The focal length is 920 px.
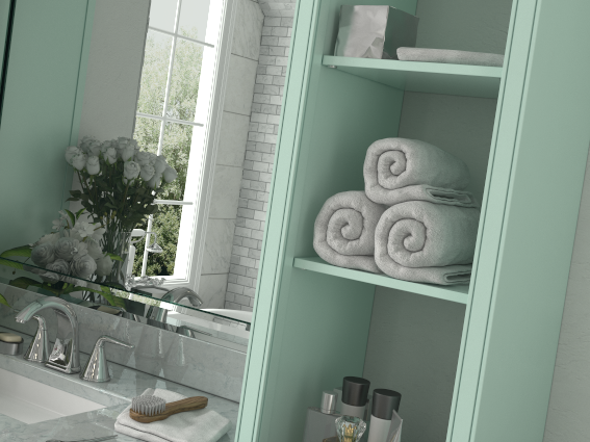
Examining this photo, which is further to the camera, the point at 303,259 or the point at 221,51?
the point at 221,51

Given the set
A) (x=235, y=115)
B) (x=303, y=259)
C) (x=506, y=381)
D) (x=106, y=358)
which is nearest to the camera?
(x=506, y=381)

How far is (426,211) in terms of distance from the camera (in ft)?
5.70

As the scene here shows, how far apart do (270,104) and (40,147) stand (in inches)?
33.7

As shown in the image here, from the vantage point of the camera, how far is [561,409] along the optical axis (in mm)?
1989

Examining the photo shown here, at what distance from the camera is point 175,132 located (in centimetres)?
256

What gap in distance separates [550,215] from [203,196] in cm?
102

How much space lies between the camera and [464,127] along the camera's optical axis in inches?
83.2

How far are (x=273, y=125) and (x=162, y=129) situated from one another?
0.37m

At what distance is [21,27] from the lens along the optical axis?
2.90 metres

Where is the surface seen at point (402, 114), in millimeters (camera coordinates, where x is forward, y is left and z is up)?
(2198, -255, 253)

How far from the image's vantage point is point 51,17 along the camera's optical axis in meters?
2.83

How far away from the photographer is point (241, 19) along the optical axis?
2445 millimetres

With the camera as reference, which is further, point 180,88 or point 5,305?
point 5,305

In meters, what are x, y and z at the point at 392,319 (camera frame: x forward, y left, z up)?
(2.20, -0.23, -0.23)

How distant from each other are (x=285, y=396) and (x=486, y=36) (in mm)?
920

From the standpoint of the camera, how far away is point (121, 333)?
263cm

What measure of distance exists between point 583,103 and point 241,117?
0.92m

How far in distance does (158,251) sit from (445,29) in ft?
3.30

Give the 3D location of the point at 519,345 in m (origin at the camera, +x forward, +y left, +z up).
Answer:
(1.77, -0.43, -0.24)

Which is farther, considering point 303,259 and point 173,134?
point 173,134

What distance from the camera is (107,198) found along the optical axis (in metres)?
2.69

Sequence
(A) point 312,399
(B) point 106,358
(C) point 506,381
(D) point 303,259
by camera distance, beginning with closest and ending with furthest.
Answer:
(C) point 506,381 < (D) point 303,259 < (A) point 312,399 < (B) point 106,358
